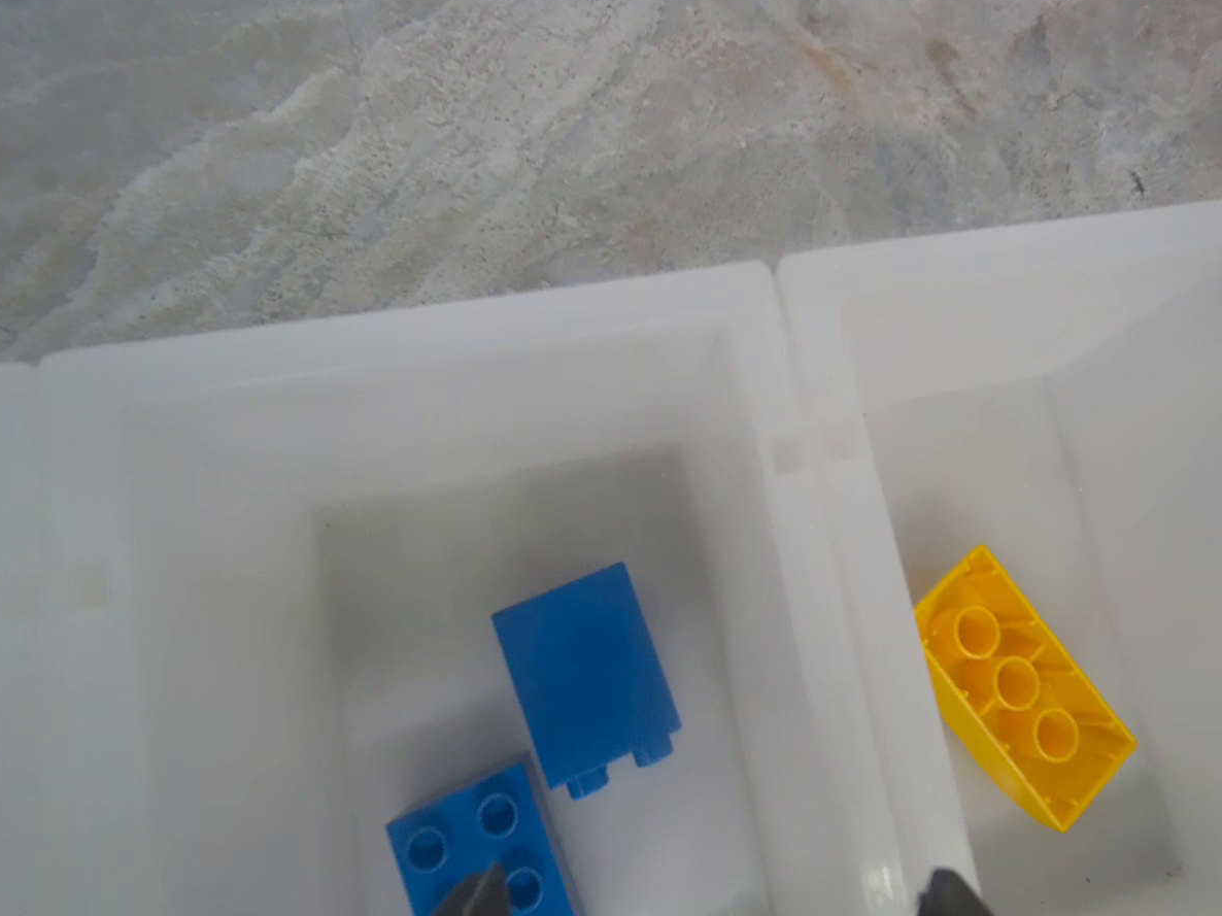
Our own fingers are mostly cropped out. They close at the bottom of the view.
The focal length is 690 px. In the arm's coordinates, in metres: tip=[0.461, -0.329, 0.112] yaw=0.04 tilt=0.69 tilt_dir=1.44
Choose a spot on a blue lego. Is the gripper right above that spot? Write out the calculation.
Blue lego: pixel (600, 712)
Going straight down, the gripper lands at: (656, 798)
Error right in the image ≈ -0.015 m
Error up in the image ≈ 0.023 m
Image right, in the arm's axes = (cos(yaw), sin(yaw)) = (cos(0.04), sin(0.04)) = (0.999, 0.040)
Image up, in the arm's axes = (-sin(yaw), cos(yaw)) = (-0.040, 0.999)
Move = error right × image right + error up × image up = -0.015 × (0.999, 0.040) + 0.023 × (-0.040, 0.999) = (-0.016, 0.022) m
New position = tip + move = (0.461, -0.329) + (-0.016, 0.022) = (0.445, -0.307) m
Length of the move = √((-0.016)² + 0.022²) = 0.027 m
Lined up (within 0.02 m)? 0.027 ≥ 0.02, so no
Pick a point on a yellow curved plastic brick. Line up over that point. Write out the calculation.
Yellow curved plastic brick: pixel (1032, 720)
Going straight down, the gripper lands at: (656, 798)
Error right in the image ≈ 0.096 m
Error up in the image ≈ 0.018 m
Image right, in the arm's axes = (cos(yaw), sin(yaw)) = (cos(0.04), sin(0.04)) = (0.999, 0.040)
Image up, in the arm's axes = (-sin(yaw), cos(yaw)) = (-0.040, 0.999)
Move = error right × image right + error up × image up = 0.096 × (0.999, 0.040) + 0.018 × (-0.040, 0.999) = (0.095, 0.022) m
New position = tip + move = (0.461, -0.329) + (0.095, 0.022) = (0.556, -0.307) m
Length of the move = √(0.095² + 0.022²) = 0.098 m
Already lined up (within 0.02 m)? 0.098 ≥ 0.02, so no
